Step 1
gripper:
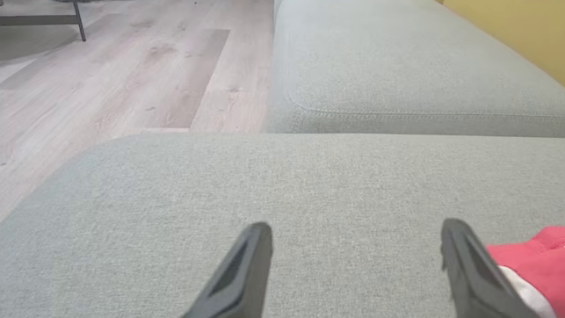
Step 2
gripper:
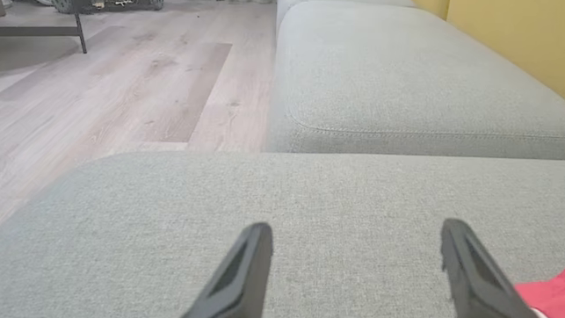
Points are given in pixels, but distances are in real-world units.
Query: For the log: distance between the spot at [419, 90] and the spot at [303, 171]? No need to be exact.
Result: 36 cm.
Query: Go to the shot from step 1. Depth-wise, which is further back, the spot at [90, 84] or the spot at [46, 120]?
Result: The spot at [90, 84].
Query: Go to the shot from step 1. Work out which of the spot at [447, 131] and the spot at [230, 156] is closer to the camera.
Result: The spot at [230, 156].
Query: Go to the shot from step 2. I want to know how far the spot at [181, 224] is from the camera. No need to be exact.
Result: 36 cm.
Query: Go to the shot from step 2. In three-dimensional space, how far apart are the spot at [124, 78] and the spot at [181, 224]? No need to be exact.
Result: 167 cm.
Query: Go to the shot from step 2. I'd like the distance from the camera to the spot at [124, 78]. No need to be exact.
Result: 190 cm.
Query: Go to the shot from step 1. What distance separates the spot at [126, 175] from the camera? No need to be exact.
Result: 44 cm.
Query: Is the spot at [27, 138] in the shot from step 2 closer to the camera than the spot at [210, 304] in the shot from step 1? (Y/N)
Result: N.
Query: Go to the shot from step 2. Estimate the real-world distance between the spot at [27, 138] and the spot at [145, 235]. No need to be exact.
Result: 123 cm.
